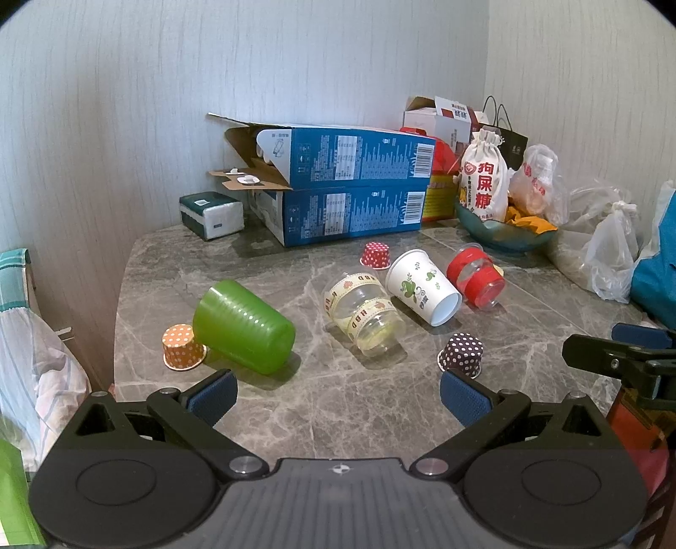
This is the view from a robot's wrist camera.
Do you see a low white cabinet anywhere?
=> no
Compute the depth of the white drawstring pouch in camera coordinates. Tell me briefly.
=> Its depth is about 21.0 in.
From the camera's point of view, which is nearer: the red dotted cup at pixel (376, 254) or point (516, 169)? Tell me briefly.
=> The red dotted cup at pixel (376, 254), by the look of it.
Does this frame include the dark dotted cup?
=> yes
